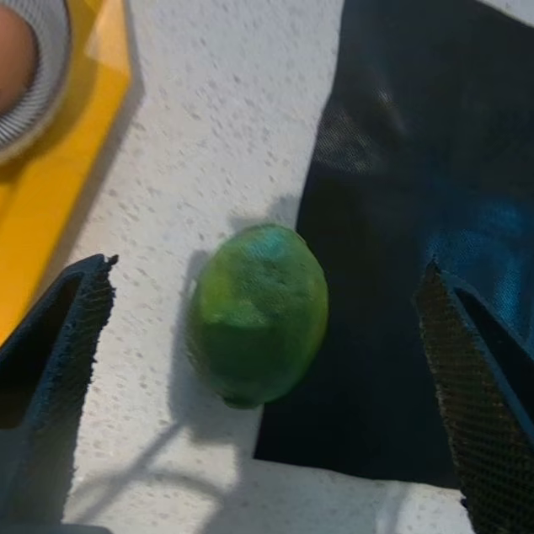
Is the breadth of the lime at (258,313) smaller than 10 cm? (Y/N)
Y
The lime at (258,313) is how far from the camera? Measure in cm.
21.0 cm
